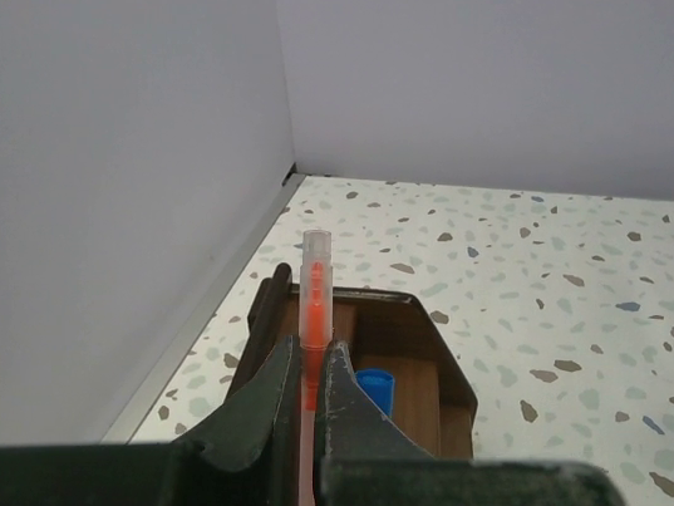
3D distance between the spot at pixel 89,353 and the spot at pixel 352,44: 48.3 cm
the spot at pixel 162,322 distance from lens: 45.2 cm
viewer distance to the spot at pixel 352,44: 63.6 cm
which nearer the spot at pixel 506,222 or the spot at pixel 74,78: the spot at pixel 74,78
closer: the spot at pixel 295,407 or the spot at pixel 599,190: the spot at pixel 295,407
the spot at pixel 89,353 distance to camera: 36.7 cm
the spot at pixel 599,190 to the spot at pixel 295,407 straight line: 67.4 cm
